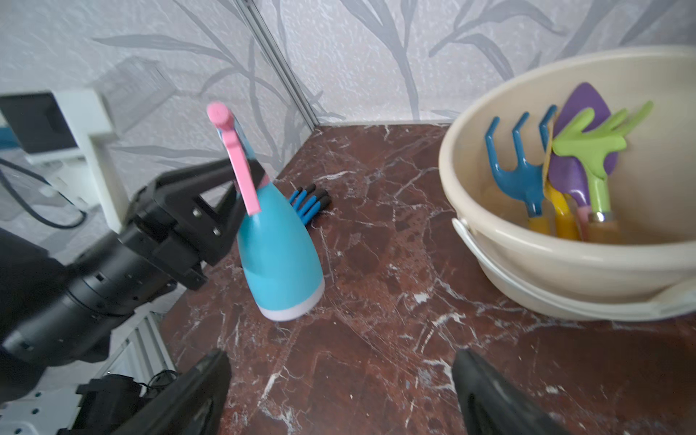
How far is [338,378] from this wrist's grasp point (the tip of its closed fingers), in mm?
299

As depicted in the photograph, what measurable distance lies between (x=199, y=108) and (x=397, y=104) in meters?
0.52

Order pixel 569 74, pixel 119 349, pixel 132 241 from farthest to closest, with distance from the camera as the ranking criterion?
pixel 119 349, pixel 569 74, pixel 132 241

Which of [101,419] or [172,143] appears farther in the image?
[172,143]

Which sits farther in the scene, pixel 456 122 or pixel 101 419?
pixel 101 419

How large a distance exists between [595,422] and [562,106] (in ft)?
0.95

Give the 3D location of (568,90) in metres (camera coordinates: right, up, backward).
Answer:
(0.238, 0.125, -0.254)

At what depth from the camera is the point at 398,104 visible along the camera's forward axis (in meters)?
0.64

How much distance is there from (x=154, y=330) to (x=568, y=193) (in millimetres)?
822

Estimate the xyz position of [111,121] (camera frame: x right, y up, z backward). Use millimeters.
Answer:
(-152, 61, -162)

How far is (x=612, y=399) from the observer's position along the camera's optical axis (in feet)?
0.76

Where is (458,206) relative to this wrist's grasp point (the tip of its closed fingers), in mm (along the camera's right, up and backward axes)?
(101, 61, -114)

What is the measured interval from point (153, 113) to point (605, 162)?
31.71 inches

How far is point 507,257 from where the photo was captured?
0.673ft

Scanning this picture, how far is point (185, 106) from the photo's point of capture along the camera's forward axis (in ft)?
2.02

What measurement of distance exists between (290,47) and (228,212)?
63.8 cm

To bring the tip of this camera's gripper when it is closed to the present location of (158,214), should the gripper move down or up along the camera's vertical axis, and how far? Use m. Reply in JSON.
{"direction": "up", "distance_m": 0.054}

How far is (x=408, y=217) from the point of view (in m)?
0.45

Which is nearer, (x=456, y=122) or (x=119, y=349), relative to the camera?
(x=456, y=122)

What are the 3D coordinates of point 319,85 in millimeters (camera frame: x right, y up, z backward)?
(-60, 377, -743)

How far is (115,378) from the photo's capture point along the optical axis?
1.186 ft

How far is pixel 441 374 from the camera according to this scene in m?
0.30

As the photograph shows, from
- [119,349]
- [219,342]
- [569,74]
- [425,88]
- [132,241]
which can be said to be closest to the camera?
[132,241]

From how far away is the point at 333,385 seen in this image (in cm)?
34.5

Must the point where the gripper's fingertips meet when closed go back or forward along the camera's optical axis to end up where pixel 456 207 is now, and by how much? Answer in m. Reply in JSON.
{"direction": "forward", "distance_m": 0.117}

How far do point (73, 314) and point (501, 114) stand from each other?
421 millimetres

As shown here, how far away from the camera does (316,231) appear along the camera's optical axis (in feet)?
1.77
